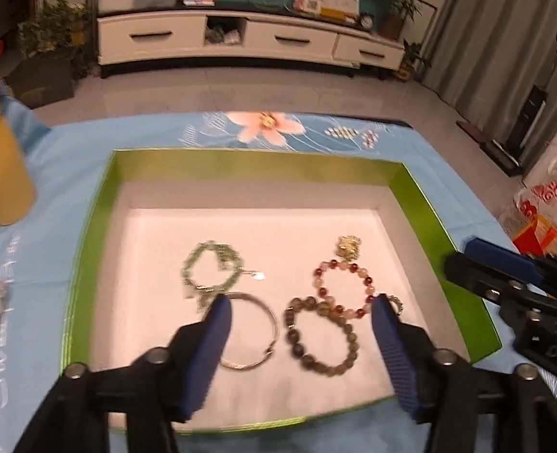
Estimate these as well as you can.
[INFO] which nearer the gold charm at pixel (348, 247) or pixel (489, 51): The gold charm at pixel (348, 247).
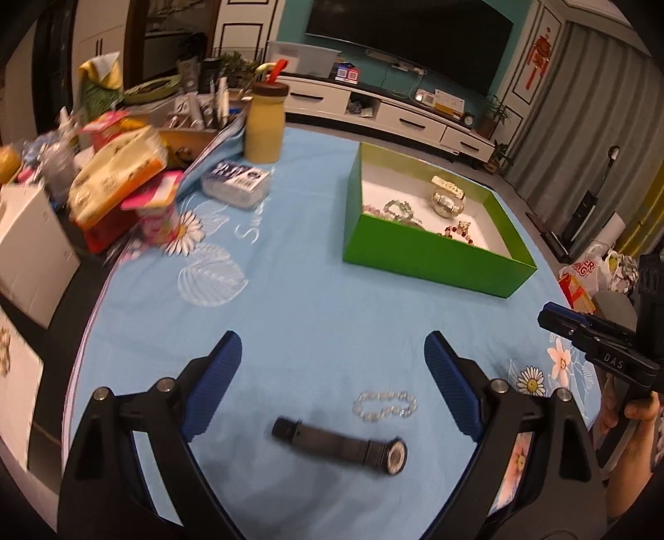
[INFO] which nearer the green box at pixel (432, 253) or pixel (413, 474): Pixel (413, 474).
